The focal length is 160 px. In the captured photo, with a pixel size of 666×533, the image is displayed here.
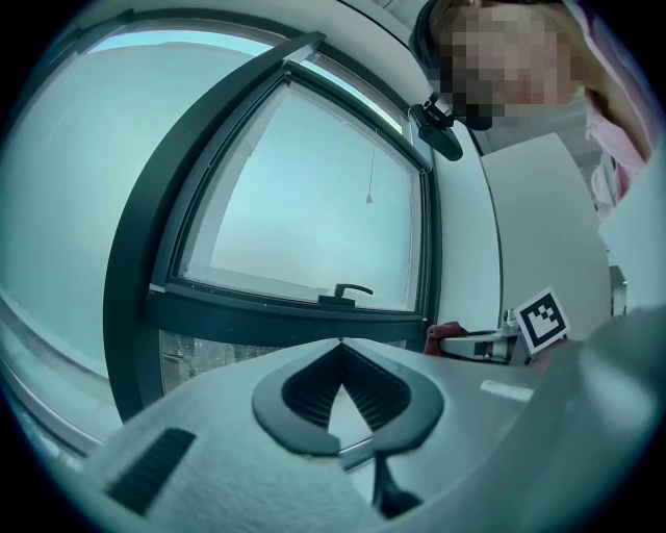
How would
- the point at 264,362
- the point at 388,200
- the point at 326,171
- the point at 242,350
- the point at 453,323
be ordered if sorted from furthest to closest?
the point at 388,200 > the point at 326,171 > the point at 242,350 > the point at 453,323 > the point at 264,362

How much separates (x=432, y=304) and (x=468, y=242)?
1.050ft

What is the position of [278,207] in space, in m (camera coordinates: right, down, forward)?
(-0.156, -0.152, 0.392)

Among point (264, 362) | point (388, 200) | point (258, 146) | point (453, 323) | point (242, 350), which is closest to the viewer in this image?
point (264, 362)

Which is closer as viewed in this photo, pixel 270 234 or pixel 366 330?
pixel 270 234

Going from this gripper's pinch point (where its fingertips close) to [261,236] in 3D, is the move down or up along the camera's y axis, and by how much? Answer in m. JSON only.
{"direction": "up", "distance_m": 0.123}

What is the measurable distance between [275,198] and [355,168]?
341mm

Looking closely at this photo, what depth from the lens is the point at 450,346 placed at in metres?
0.204

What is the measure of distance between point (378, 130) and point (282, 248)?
2.040 ft

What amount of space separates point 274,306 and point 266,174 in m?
0.348

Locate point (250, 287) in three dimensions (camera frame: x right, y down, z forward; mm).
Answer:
(-206, 55, 346)

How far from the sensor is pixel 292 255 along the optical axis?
1.333ft

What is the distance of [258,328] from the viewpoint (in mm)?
289

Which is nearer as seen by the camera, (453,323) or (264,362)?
(264,362)

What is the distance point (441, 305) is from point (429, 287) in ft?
0.342

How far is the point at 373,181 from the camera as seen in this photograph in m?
0.588

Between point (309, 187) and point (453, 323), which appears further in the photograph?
point (309, 187)

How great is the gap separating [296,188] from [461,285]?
2.378 ft

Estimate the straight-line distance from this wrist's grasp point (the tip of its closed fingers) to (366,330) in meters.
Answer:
0.365

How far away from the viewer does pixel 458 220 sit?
61.4 cm

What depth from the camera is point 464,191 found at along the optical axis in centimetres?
60.3

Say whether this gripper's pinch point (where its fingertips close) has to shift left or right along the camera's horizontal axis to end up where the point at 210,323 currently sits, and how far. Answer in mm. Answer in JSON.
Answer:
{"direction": "left", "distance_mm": 247}

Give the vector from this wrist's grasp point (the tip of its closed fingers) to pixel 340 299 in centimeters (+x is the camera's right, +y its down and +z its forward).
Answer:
(0.3, 4.2, 31.8)

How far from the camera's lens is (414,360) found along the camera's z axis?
7.2cm

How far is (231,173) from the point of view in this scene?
12.82 inches

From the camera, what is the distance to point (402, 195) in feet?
2.264

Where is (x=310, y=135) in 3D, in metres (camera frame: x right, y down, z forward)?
(-0.091, -0.445, 0.450)
